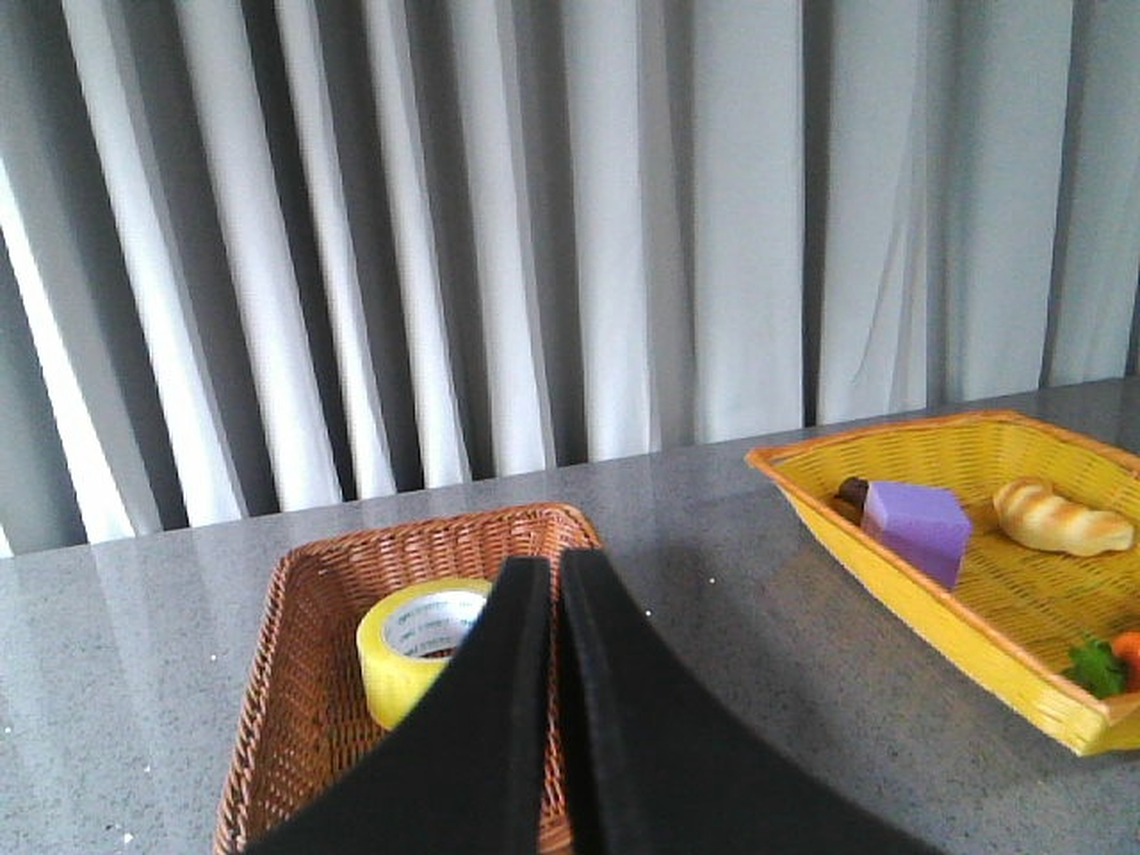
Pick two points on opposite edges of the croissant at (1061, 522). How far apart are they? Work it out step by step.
Actual span ≈ 4.3 cm
Edge pixels: (1048, 551), (1071, 502)
Span in pixels = sqrt((1071 - 1048)^2 + (551 - 502)^2) = 54 px
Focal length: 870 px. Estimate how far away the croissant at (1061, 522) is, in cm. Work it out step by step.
Distance from the camera = focal length * actual span / span in pixels = 870 * 4.3 / 54 = 69.3 cm
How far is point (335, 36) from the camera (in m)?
0.760
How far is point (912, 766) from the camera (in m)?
0.497
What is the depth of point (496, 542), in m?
0.699
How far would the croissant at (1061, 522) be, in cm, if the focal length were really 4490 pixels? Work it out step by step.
Distance from the camera = focal length * actual span / span in pixels = 4490 * 4.3 / 54 = 357.5 cm
